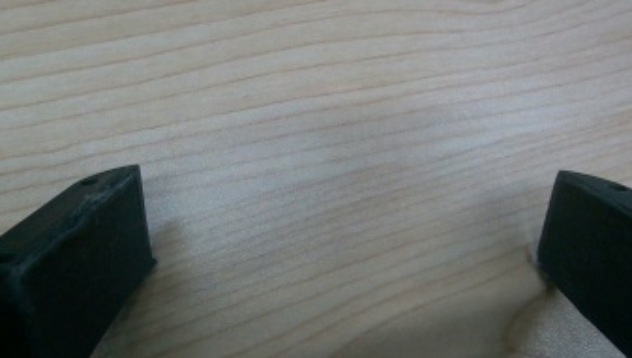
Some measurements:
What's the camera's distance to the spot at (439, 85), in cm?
About 13.6 cm.

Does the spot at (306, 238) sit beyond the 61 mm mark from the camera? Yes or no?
Yes.

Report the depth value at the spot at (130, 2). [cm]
About 13.8 cm.

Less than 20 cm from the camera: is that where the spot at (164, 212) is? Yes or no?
Yes.

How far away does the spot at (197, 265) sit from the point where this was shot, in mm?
About 112 mm.

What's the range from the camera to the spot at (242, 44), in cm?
About 13.6 cm.

